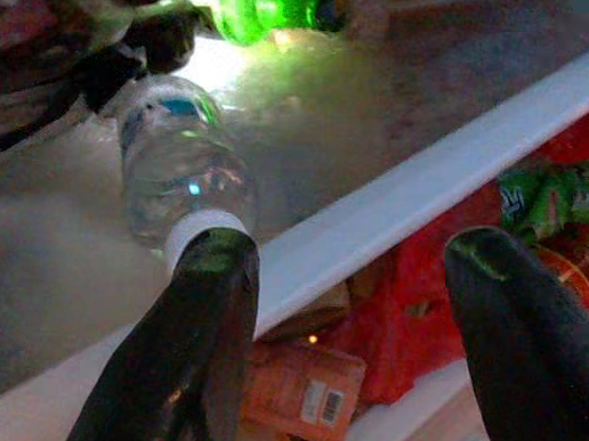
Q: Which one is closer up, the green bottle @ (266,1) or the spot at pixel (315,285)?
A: The spot at pixel (315,285), I think.
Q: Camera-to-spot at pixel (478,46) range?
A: 34.0 cm.
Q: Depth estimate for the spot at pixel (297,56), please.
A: 38.2 cm or so.
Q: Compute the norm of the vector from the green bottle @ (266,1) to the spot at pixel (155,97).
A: It's about 20.8 cm.
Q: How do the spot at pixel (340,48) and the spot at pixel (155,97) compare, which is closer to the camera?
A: Closer: the spot at pixel (155,97)
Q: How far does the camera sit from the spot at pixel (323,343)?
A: I'd say 34.5 cm.
